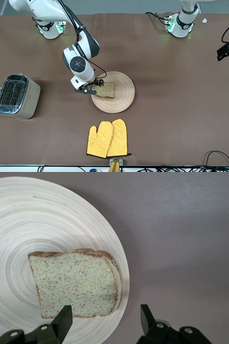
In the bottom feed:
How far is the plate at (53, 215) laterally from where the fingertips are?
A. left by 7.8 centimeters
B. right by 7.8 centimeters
A. left by 7.8 centimeters
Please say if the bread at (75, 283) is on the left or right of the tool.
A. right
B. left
B. left
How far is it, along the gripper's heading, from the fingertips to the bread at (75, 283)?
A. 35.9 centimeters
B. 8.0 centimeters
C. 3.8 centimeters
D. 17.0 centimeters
C. 3.8 centimeters
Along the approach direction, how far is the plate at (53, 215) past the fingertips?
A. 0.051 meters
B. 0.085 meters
A. 0.051 meters
